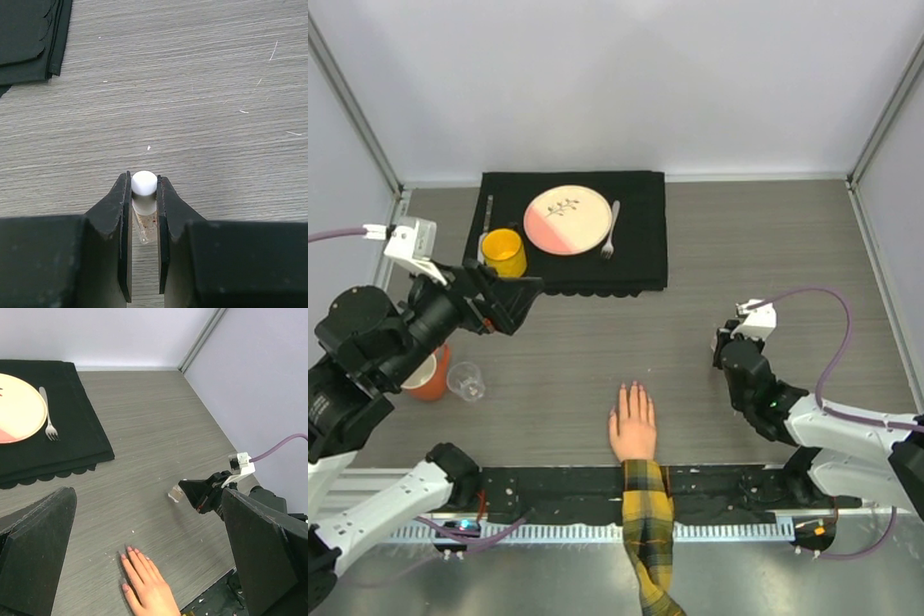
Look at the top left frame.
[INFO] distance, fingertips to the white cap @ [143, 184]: 1.4 cm.
